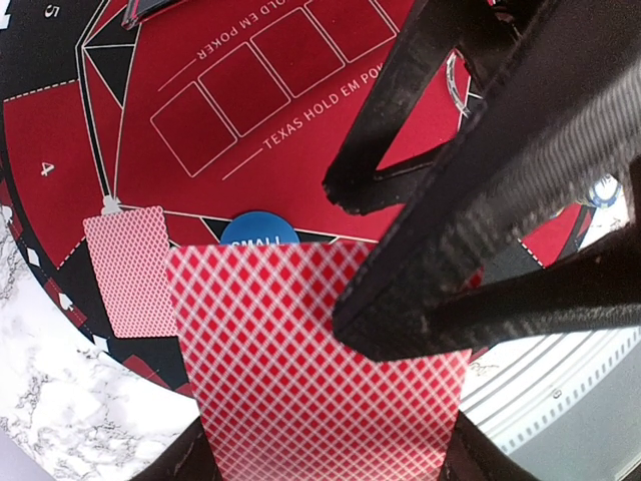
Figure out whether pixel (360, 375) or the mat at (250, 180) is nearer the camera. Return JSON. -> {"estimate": "pixel (360, 375)"}
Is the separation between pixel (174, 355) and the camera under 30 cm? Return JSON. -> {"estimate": true}
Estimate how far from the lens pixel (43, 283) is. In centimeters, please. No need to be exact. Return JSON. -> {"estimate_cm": 19}
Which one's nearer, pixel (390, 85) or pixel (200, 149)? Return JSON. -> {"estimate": "pixel (390, 85)"}
